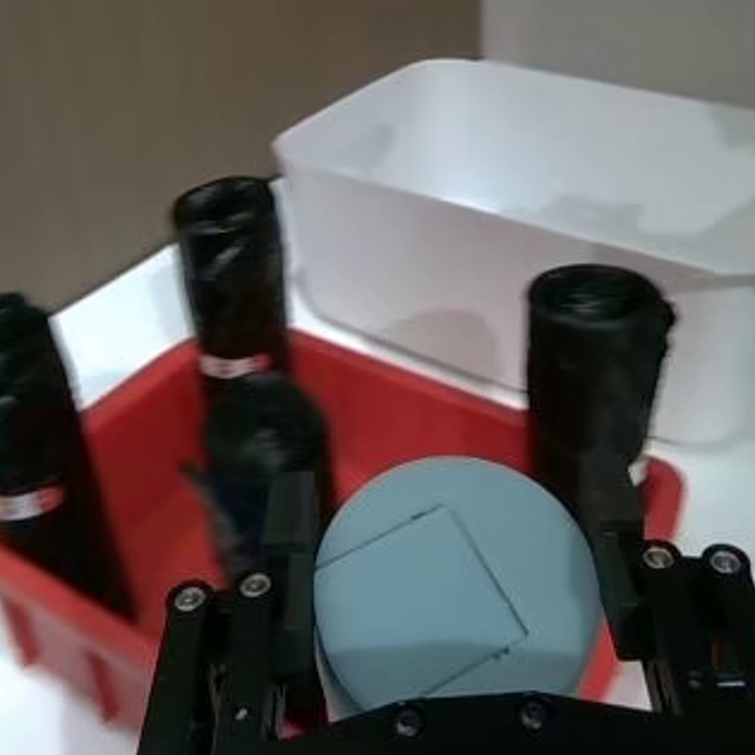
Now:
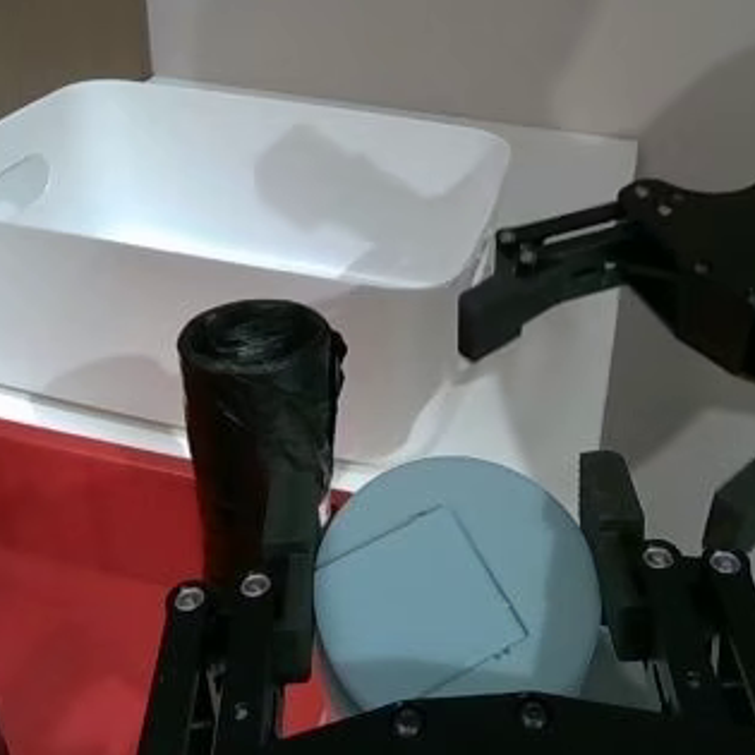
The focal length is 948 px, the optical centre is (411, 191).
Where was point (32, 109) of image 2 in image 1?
[386, 81]
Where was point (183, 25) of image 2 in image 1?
[517, 9]
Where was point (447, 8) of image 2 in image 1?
out of view
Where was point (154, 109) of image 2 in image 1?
[493, 87]
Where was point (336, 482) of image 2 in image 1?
[647, 448]
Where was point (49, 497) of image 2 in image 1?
[388, 422]
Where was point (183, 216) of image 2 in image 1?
[510, 190]
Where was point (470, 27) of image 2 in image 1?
out of view
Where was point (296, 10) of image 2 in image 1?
out of view
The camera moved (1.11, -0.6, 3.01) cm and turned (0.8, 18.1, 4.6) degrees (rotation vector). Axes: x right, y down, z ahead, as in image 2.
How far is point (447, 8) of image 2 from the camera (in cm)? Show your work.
In image 1: out of view, so can't triangulate
Estimated depth ≈ 86.2 cm
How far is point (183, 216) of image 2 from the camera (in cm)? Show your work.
In image 1: (510, 190)
Lens distortion: small
With the camera's turn undone = (510, 190) rotated by (-0.8, -18.1, -4.6) degrees = (208, 208)
Shift in x = 208 - 183 = 25 px
Pixels from centre = 208 - 411 = -203 px
Depth = (focal length × move right - pixels from centre × move ahead) / shift = (948 × 1.11 - (-203) × 3.01) / 25 = (1052.28 - (-611.03)) / 25 = 1663.31 / 25 = 66.5 cm
